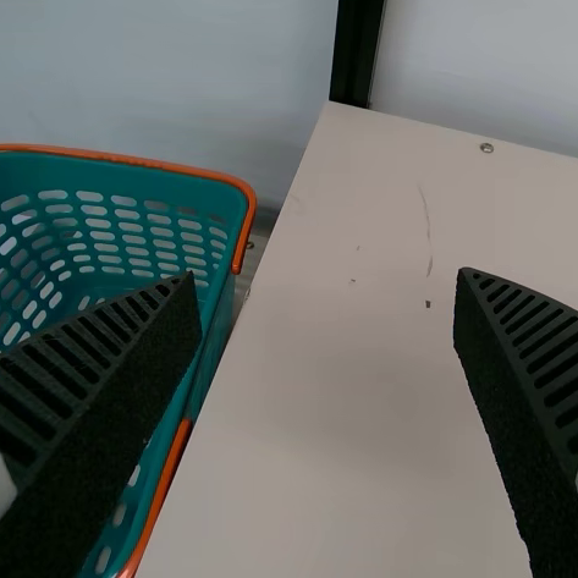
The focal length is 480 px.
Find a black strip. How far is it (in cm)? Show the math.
Location: (359, 16)
Edges: (335, 45), (376, 49)
Size in the image = sqrt((376 - 335)^2 + (49 - 45)^2) = 41 px
Actual size: about 3.9 cm
Depth = focal length * actual size / size in the image = 480 * 3.9 / 41 = 45.7 cm
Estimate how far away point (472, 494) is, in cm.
28.0
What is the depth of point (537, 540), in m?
0.08
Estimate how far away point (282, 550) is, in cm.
24.9
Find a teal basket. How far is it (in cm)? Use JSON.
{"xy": [73, 229], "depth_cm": 51.6}
